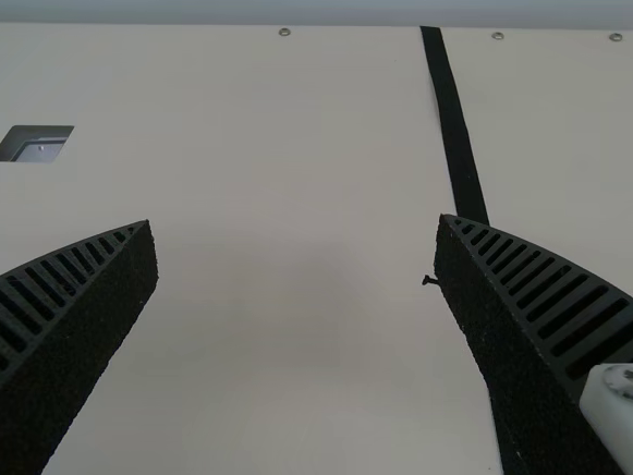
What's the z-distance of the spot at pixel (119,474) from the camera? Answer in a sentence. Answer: The camera sees the spot at pixel (119,474) at a depth of 240 mm.
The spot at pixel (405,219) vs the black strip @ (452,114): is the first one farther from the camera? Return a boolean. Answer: false
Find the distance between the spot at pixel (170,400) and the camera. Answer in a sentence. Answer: The depth at the spot at pixel (170,400) is 264 mm.
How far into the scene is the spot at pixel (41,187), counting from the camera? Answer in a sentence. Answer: Looking through the camera, the spot at pixel (41,187) is about 371 mm away.
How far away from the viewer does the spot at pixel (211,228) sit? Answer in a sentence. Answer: In this image, the depth of the spot at pixel (211,228) is roughly 342 mm.
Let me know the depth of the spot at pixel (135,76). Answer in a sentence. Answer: The range from the camera to the spot at pixel (135,76) is 469 mm.
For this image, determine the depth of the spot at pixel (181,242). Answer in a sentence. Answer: The camera sees the spot at pixel (181,242) at a depth of 335 mm.
